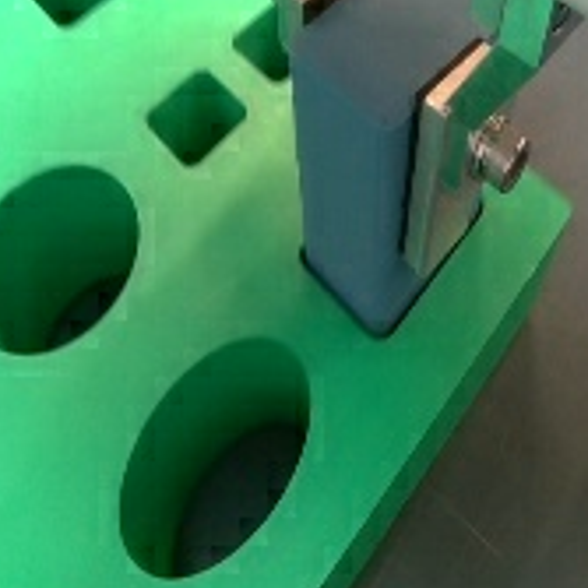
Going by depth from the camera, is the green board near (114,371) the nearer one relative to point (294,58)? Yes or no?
no
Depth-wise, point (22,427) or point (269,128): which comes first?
point (22,427)
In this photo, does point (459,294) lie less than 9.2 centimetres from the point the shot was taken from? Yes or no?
no
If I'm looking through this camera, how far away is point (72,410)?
Roughly 15.3 centimetres from the viewpoint.
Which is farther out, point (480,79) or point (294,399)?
The farther one is point (294,399).
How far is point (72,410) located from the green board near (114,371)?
It comes to 1.3 centimetres.
